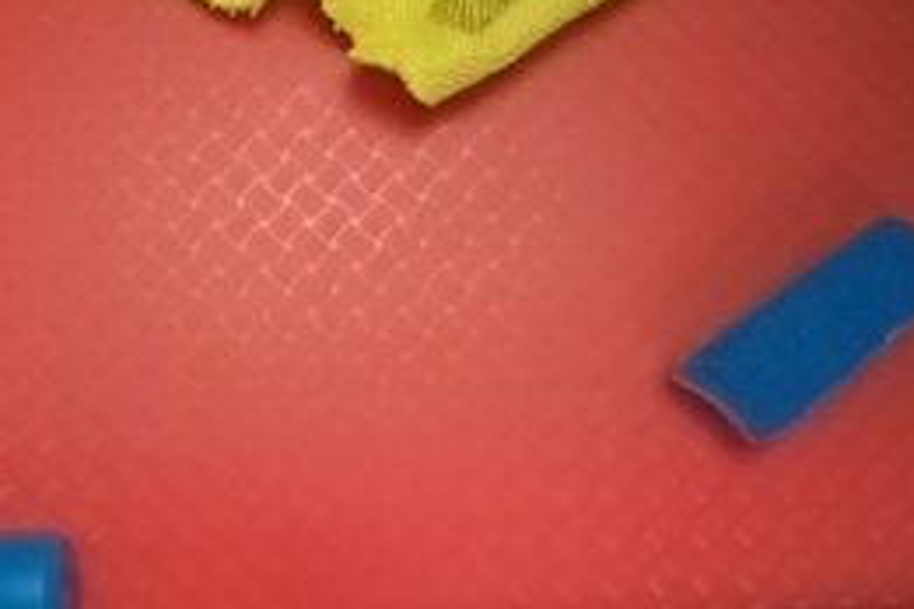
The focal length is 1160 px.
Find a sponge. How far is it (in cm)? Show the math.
Location: (821, 327)
Edge pixels: (788, 284), (859, 370)
Span in pixels = √((859 - 788)² + (370 - 284)²) = 112 px
Actual span ≈ 2.9 cm
Depth = focal length · actual span / span in pixels = 1160 · 2.9 / 112 = 30.0 cm
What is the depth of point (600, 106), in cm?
31.4
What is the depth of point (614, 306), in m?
0.310
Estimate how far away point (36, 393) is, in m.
0.303
